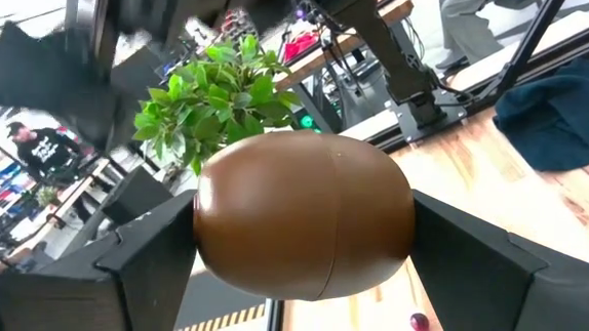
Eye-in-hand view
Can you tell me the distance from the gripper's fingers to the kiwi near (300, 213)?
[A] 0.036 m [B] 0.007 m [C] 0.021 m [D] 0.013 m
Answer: [A]
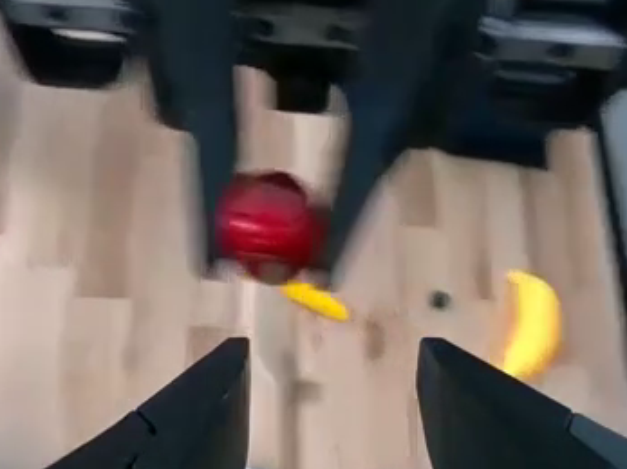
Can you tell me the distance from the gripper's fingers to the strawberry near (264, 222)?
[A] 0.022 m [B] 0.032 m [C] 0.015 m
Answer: [B]
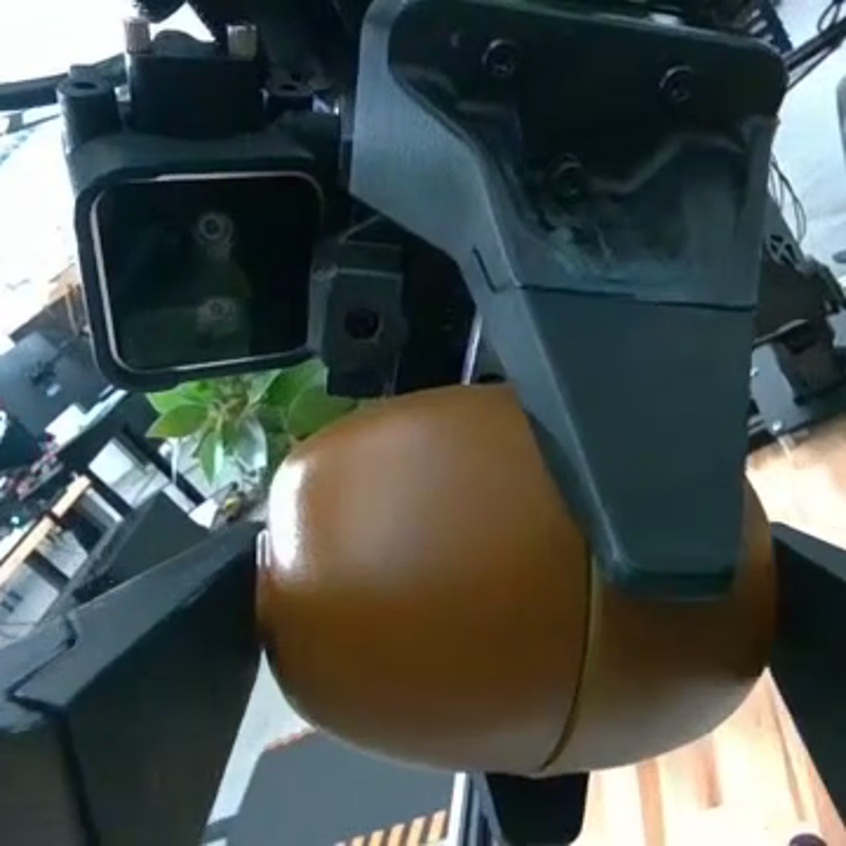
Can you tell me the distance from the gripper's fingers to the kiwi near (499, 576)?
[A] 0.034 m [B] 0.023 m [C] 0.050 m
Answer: [A]
